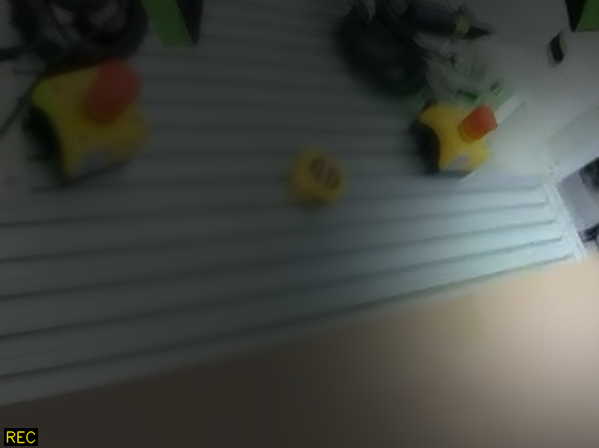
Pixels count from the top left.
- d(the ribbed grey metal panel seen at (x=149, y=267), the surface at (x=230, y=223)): 10.3 cm
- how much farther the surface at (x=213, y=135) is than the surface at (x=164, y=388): 30.3 cm
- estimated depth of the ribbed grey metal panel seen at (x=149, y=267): 57.7 cm
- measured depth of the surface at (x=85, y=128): 52.9 cm
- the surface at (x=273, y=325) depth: 62.1 cm
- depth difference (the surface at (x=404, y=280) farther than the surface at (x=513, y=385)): 19.6 cm
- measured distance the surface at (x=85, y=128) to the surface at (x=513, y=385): 41.3 cm
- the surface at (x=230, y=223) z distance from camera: 65.0 cm
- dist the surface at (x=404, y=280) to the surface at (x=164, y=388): 41.2 cm
